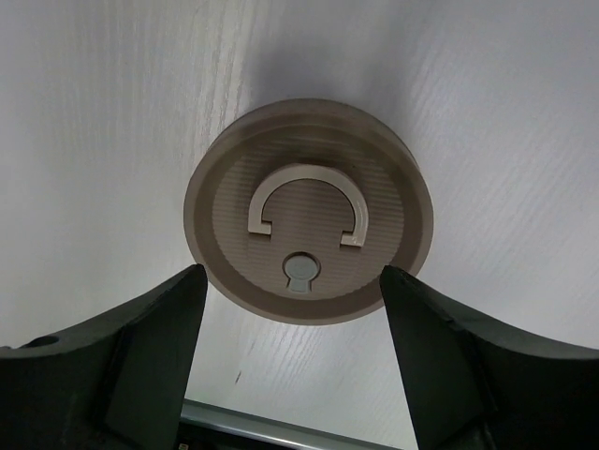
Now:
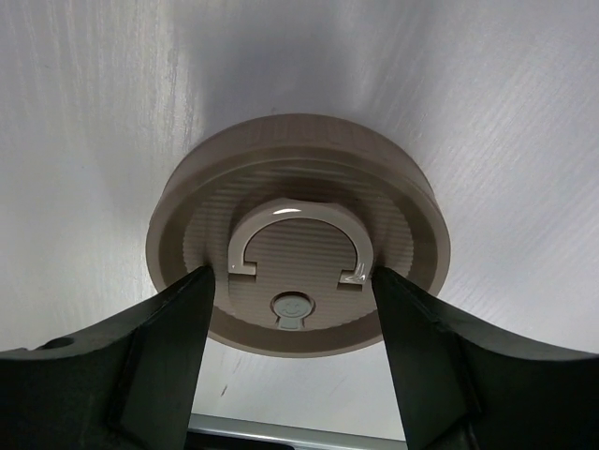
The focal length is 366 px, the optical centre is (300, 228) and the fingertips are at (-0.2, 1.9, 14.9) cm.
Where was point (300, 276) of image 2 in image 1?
[307, 236]
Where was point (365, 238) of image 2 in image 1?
[361, 200]
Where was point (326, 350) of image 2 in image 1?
[331, 317]
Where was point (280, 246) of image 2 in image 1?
[291, 205]
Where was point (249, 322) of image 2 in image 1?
[264, 287]
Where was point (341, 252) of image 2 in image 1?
[341, 213]
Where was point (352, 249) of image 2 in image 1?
[351, 210]
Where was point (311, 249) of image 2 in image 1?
[317, 209]
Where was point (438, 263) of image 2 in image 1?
[424, 226]
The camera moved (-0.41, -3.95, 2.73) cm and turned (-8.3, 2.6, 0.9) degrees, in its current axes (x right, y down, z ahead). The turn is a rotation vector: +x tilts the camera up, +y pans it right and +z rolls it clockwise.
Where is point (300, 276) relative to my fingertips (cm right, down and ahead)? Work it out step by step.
Same point in image 1: (307, 236)
Lens distortion: small
Without the rotation = (307, 236) rotated by (8.3, -2.6, -0.9) degrees = (290, 183)
Parallax in y = 183 − 276 = -93 px
Pixels from centre = 183 − 228 = -45 px
Depth = (focal length × move down − pixels from centre × move ahead) / parallax = (366 × (-3.95) − (-45) × 2.73) / (-93) = (-1445.7 − (-122.85)) / (-93) = -1322.85 / (-93) = 14.2 cm
Right of the camera = (x − centre x) × depth / focal length = (300 − 300) × 14.2 / 366 = 0.0 cm
Down from the camera = (y − centre y) × depth / focal length = (276 − 228) × 14.2 / 366 = 1.9 cm
Offset = (right, down, depth) − fingertips = (0.0, 1.9, 14.2) − (-0.2, 1.9, 14.9) = (0.2, 0.0, -0.7) cm
Between the fingers? yes
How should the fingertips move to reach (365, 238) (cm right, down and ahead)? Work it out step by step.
Same point in image 1: (361, 200)
Lens distortion: small
Without the rotation = (361, 200) rotated by (8.3, -2.6, -0.9) degrees = (344, 145)
Parallax in y = 145 − 238 = -93 px
Pixels from centre = 145 − 228 = -83 px
Depth = (focal length × move down − pixels from centre × move ahead) / parallax = (366 × (-3.95) − (-83) × 2.73) / (-93) = (-1445.7 − (-226.59)) / (-93) = -1219.11 / (-93) = 13.1 cm
Right of the camera = (x − centre x) × depth / focal length = (365 − 300) × 13.1 / 366 = 2.3 cm
Down from the camera = (y − centre y) × depth / focal length = (238 − 228) × 13.1 / 366 = 0.4 cm
Offset = (right, down, depth) − fingertips = (2.3, 0.4, 13.1) − (-0.2, 1.9, 14.9) = (2.5, -1.5, -1.8) cm
Between the fingers? no
